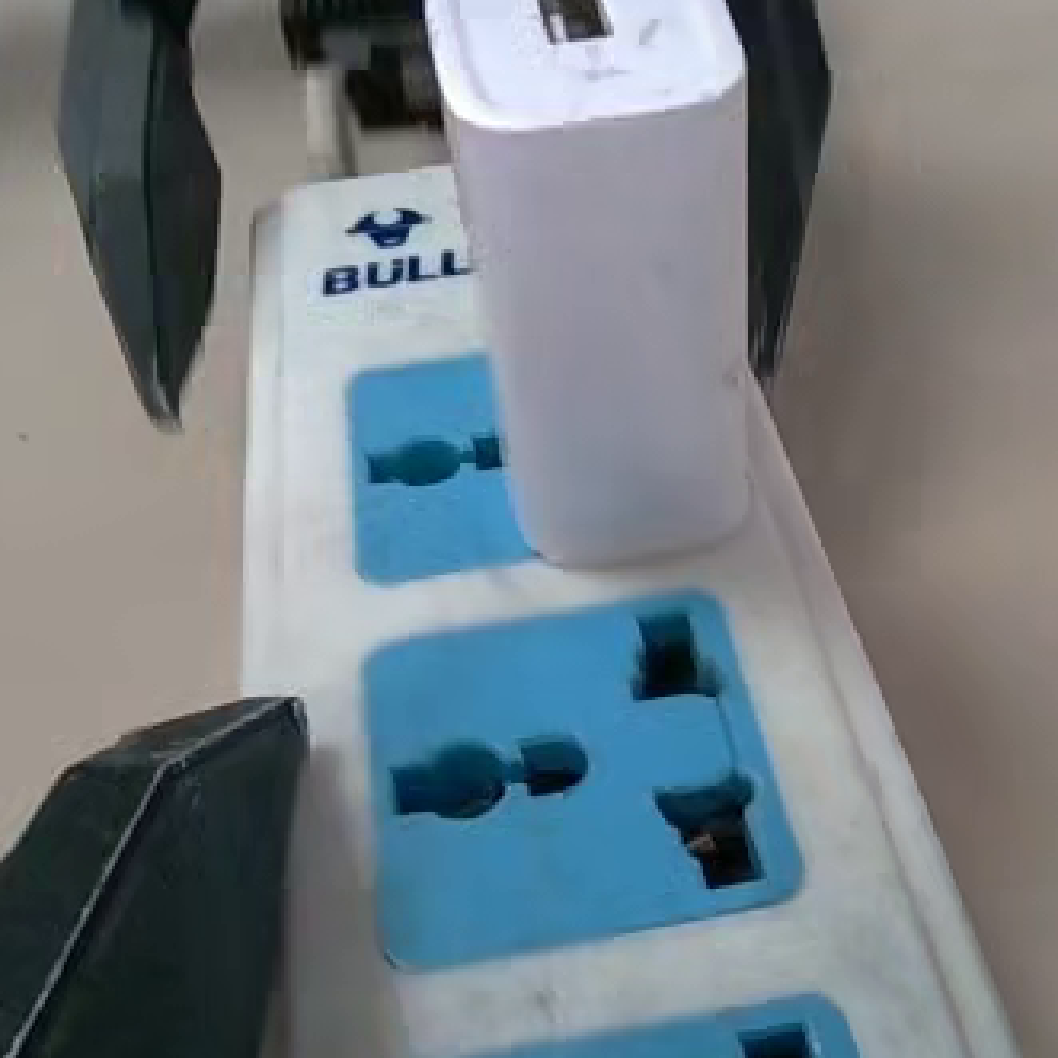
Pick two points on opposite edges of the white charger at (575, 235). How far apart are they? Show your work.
Physical span: about 2.1 cm
Endpoints: (474, 254), (742, 206)
Apparent span = sqrt((742 - 474)^2 + (254 - 206)^2) = 272 px
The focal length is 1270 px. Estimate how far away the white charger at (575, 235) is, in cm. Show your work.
Depth = focal length * physical span / apparent span = 1270 * 2.1 / 272 = 9.8 cm
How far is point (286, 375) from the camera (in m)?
0.14
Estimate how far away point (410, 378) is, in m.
0.14
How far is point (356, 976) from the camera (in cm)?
9.3
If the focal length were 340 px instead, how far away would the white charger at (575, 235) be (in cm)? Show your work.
Depth = focal length * physical span / apparent span = 340 * 2.1 / 272 = 2.6 cm
